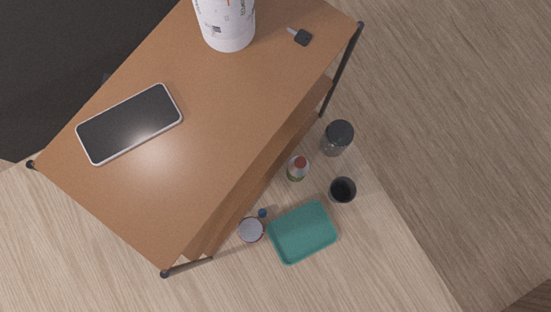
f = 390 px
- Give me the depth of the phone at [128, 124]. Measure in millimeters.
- Approx. 599 mm.
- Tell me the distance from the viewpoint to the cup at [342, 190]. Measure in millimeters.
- Approx. 1082 mm.
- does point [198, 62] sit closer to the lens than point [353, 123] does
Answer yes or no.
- Yes.
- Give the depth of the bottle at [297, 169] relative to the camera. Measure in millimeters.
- Approx. 953 mm.
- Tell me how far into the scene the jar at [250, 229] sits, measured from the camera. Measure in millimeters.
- Approx. 925 mm.
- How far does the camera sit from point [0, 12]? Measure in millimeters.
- Approx. 1007 mm.
